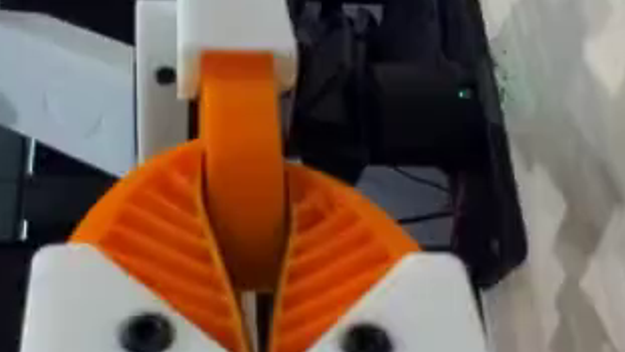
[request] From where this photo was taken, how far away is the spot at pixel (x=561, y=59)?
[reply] 35.7 centimetres
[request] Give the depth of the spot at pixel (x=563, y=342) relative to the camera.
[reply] 35.4 centimetres
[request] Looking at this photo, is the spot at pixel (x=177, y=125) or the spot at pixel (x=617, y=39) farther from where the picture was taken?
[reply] the spot at pixel (x=617, y=39)
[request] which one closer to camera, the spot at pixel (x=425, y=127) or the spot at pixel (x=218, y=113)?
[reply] the spot at pixel (x=218, y=113)
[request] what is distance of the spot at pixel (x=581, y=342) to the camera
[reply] 33.8 centimetres
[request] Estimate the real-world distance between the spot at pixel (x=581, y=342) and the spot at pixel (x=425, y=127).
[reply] 14.2 centimetres
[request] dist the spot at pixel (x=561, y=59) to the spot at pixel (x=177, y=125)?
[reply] 19.4 centimetres
